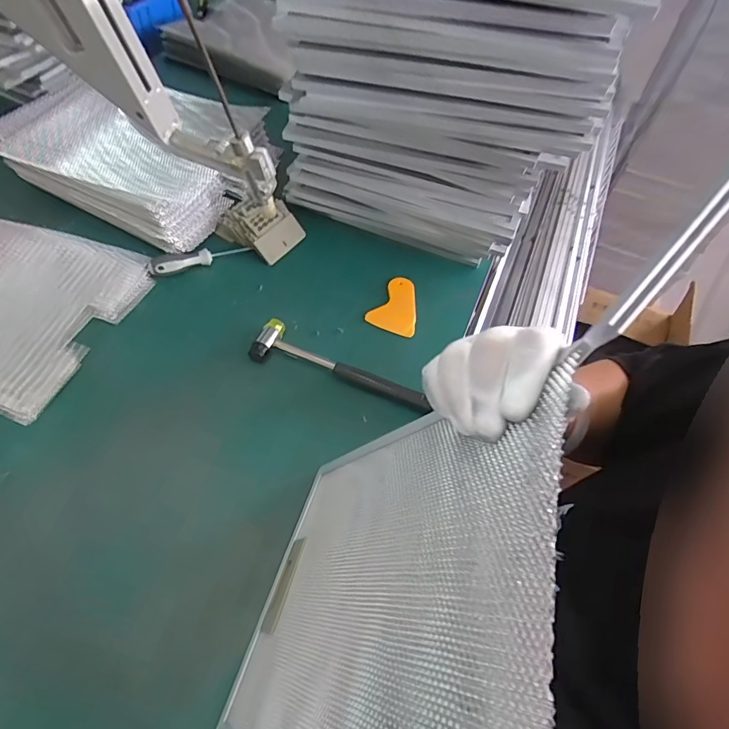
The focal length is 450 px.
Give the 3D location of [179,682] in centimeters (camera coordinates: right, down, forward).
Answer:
(-18.6, 32.1, 42.6)

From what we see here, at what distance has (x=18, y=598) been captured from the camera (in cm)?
42.1

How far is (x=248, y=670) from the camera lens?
0.371 m

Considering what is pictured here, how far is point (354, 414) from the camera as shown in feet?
1.808

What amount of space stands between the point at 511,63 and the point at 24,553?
0.700 metres

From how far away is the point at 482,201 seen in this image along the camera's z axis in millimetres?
625

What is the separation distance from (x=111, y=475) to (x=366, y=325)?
36.8 cm

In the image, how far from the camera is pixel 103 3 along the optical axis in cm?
21.3

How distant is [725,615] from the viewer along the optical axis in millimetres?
260

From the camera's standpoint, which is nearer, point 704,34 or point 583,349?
point 583,349

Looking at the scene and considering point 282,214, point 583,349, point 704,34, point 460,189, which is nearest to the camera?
point 583,349

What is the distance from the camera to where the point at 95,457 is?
0.505 m

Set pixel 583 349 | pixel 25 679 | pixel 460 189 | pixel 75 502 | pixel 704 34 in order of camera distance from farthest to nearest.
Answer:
pixel 704 34, pixel 460 189, pixel 75 502, pixel 25 679, pixel 583 349

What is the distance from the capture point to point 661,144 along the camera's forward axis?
124.5 cm

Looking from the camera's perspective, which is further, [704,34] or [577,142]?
[704,34]

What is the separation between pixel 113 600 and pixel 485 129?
654 millimetres

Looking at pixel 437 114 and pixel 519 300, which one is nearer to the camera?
pixel 437 114

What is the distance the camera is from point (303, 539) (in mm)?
425

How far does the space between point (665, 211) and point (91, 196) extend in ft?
5.035

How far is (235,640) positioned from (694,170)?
1602 millimetres

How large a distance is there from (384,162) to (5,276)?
542 millimetres

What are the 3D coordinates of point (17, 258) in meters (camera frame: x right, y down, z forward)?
(-0.487, -0.146, 0.624)

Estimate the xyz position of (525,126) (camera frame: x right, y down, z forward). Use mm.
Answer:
(178, -263, 519)
